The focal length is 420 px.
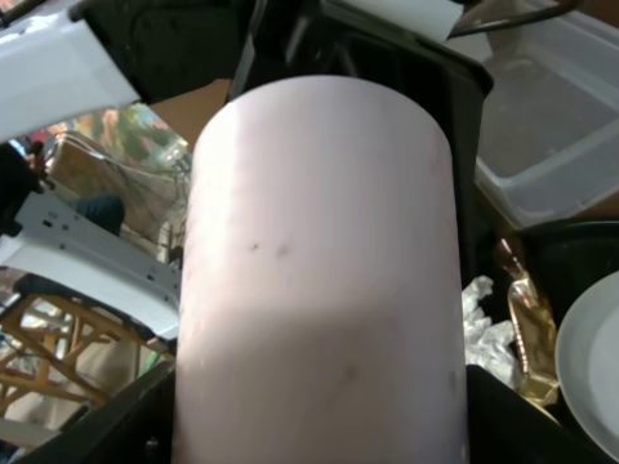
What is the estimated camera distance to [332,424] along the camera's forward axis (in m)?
0.068

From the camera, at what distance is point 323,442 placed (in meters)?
0.067

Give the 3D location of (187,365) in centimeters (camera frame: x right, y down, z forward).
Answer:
(-2.4, 2.6, 8.2)

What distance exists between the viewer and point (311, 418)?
0.068 metres

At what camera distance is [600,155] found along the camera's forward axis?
39.3 cm

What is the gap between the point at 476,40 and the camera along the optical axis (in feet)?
2.009

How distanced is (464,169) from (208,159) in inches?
3.26

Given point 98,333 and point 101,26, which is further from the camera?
point 98,333

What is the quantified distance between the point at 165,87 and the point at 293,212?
0.182 metres

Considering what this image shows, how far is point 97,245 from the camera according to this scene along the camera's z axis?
1.298 feet

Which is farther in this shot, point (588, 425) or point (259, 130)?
point (588, 425)

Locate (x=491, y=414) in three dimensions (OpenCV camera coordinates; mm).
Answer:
(33, 33, 75)

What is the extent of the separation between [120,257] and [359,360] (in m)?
0.391

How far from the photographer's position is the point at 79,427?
0.064m

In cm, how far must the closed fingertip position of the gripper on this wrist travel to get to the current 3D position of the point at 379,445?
2.9

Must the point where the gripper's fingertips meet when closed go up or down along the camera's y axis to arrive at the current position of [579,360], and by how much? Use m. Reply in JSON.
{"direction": "down", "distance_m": 0.080}

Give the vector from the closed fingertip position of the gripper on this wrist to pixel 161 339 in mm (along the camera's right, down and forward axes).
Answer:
(-165, 85, 371)

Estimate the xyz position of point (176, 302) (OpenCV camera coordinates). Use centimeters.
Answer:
(-13.9, 7.3, 43.8)

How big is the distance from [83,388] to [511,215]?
2.159 metres

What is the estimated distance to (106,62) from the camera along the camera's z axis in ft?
0.722

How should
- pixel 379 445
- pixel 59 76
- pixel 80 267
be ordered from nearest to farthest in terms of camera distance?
pixel 379 445
pixel 59 76
pixel 80 267

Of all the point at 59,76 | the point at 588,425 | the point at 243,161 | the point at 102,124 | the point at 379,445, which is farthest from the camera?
the point at 102,124

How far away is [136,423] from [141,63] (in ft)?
0.649

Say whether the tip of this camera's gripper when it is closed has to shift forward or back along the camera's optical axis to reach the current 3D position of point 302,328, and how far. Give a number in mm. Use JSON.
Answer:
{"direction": "back", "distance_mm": 22}

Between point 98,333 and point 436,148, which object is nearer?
point 436,148

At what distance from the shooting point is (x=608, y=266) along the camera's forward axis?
40.1 cm
